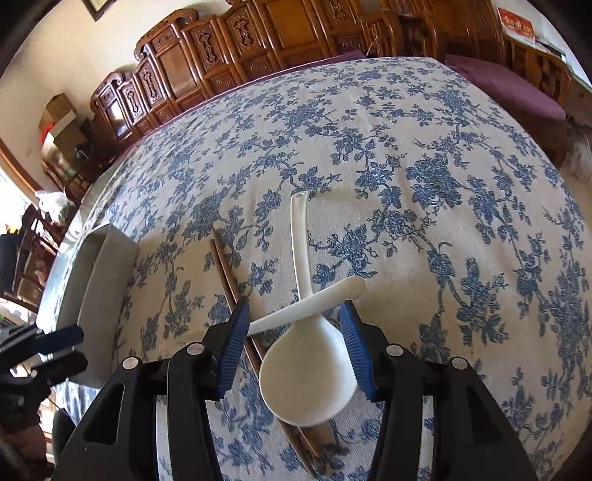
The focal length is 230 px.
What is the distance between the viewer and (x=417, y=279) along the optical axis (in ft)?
0.424

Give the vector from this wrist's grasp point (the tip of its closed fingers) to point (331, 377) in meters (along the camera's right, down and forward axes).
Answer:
(0.018, 0.031, -0.023)

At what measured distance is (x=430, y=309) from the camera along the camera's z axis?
117 millimetres

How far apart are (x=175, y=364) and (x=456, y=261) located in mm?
163

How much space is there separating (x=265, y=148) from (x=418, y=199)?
189mm

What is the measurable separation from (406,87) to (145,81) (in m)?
1.567

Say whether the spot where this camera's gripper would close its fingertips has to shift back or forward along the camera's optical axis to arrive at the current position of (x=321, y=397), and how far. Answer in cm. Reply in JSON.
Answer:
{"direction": "back", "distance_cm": 2.9}

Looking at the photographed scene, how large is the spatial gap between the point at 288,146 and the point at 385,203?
0.142 metres

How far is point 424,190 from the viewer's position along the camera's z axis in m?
0.159

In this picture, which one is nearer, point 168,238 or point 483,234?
point 483,234

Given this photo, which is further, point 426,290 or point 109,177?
point 109,177

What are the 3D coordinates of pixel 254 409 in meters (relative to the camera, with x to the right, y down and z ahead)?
(-0.026, 0.103, 0.119)

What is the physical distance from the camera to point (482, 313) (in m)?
0.102

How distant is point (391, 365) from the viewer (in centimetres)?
6.8

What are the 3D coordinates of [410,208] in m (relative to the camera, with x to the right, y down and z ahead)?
(0.087, -0.031, 0.155)

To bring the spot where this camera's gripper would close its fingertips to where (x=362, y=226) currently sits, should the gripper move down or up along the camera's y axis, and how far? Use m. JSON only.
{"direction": "up", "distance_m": 0.053}

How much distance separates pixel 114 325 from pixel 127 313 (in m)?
0.026

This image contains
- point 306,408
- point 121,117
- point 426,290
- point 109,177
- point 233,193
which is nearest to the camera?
point 306,408

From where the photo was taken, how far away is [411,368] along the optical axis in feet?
0.208

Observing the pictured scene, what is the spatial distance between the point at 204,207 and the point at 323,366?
20.6 cm

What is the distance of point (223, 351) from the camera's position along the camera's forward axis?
77 mm

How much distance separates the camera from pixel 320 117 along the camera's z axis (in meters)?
0.265

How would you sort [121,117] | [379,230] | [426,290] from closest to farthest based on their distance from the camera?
[426,290]
[379,230]
[121,117]

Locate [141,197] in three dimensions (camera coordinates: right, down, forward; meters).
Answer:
(-0.276, -0.094, 0.335)

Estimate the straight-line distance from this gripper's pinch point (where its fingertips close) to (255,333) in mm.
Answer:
35

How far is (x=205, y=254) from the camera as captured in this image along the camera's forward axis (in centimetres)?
20.1

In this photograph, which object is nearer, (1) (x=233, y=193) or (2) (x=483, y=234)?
(2) (x=483, y=234)
